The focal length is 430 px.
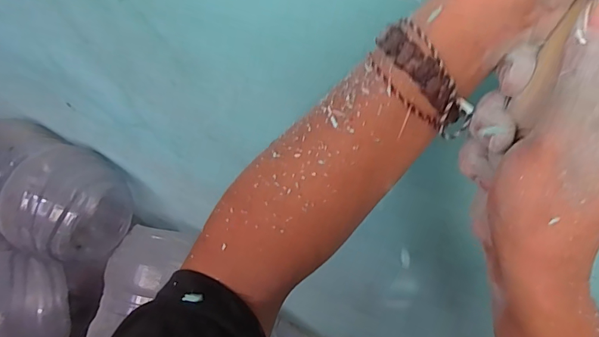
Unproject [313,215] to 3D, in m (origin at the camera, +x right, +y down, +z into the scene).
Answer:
(0.008, 0.027, 0.242)

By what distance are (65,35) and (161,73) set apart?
0.19 m

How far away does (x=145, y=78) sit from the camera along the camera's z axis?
610 mm

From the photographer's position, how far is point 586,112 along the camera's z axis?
0.17 meters

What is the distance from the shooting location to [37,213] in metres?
0.84

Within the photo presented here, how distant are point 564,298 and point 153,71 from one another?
530mm

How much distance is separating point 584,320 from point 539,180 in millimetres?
77

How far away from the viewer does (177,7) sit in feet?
1.54

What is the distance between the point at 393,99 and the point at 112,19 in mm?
450

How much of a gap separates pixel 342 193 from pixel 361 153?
26 mm

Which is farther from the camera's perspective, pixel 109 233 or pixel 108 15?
pixel 109 233

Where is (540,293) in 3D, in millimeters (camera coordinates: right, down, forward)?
(107, 56, 188)

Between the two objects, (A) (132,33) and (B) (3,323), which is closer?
(A) (132,33)

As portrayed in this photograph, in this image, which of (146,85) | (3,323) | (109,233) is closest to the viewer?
(146,85)

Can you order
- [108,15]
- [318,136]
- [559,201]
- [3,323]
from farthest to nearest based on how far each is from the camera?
[3,323] > [108,15] > [318,136] > [559,201]

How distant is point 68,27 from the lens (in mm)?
618

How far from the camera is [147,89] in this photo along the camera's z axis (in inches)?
24.51

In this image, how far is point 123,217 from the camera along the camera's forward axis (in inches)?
38.77

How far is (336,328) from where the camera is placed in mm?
1207

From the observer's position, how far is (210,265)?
0.26 metres

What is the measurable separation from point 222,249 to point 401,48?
0.493ft

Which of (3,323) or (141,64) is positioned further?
(3,323)

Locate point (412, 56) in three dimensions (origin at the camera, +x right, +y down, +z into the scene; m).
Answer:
(0.052, -0.051, 0.202)
